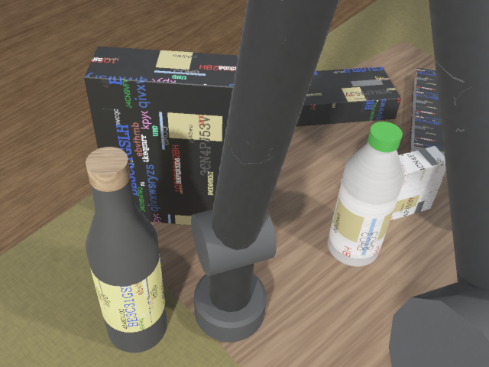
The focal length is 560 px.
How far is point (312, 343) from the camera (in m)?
0.561
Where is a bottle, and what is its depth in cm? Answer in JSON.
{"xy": [367, 197], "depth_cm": 55.2}
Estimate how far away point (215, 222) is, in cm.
45.0
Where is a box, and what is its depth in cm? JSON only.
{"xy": [163, 123], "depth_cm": 55.3}
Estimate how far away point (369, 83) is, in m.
0.816
